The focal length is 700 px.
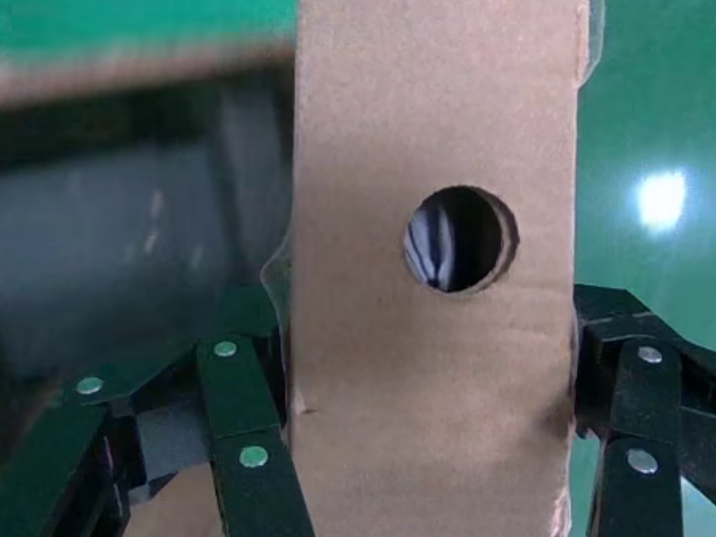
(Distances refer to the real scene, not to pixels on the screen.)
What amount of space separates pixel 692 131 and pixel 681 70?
61mm

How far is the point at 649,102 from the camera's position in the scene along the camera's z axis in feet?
2.178

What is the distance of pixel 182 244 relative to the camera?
0.598 meters

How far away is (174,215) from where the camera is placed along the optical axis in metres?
0.590

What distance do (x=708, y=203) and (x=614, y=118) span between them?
0.136m

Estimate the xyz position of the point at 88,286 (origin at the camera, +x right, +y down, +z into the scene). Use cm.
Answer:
(-22.1, 1.4, 58.2)

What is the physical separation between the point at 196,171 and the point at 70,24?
14.4 cm

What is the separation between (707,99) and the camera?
2.195 ft

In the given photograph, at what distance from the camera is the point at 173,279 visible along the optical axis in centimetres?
60.3

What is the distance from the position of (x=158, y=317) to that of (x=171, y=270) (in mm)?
42

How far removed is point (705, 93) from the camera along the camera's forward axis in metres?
0.668

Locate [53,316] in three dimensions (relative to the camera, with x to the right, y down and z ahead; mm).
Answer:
(-248, 38, 577)

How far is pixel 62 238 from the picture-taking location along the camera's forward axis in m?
0.567

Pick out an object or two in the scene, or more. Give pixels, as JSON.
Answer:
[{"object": "box", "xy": [440, 93]}, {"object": "carton", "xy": [24, 77]}]

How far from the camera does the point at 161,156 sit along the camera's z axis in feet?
1.882
